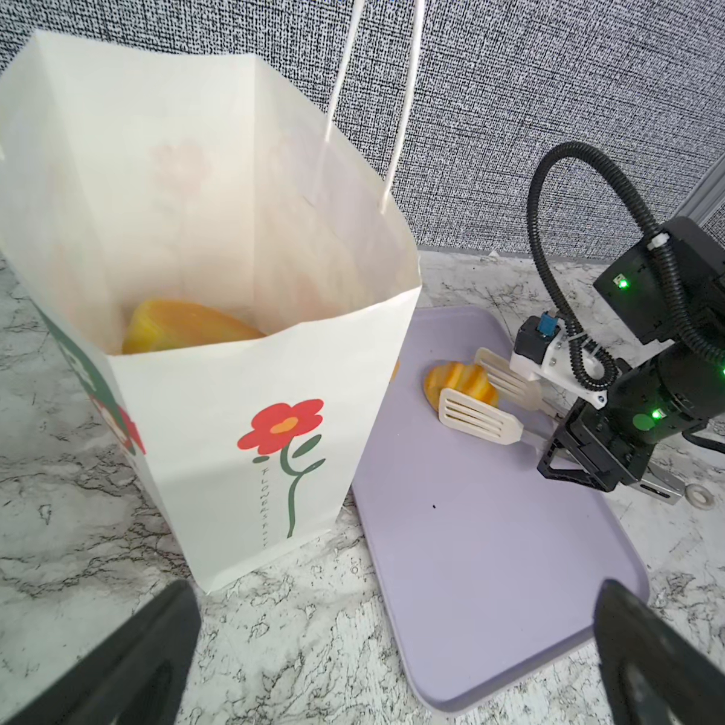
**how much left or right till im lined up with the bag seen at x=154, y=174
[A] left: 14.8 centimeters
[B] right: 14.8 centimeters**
A

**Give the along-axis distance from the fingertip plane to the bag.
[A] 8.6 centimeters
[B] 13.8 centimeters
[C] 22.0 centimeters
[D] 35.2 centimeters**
C

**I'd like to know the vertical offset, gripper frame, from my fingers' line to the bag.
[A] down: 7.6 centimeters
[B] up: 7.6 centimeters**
B

